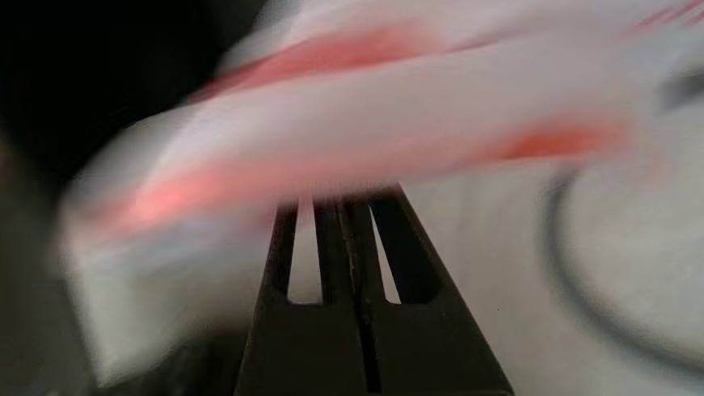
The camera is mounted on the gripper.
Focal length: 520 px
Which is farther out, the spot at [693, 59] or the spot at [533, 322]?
The spot at [533, 322] lies farther out.
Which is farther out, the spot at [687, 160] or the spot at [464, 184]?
The spot at [464, 184] lies farther out.
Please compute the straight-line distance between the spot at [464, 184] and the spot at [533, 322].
My estimate is 14.7 cm.
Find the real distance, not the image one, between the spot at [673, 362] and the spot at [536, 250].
Roughly 14.0 cm.
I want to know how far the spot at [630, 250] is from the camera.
Around 43.5 cm.
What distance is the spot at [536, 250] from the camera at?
That's 46.8 cm.
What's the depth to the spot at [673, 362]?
Close to 46.1 cm.
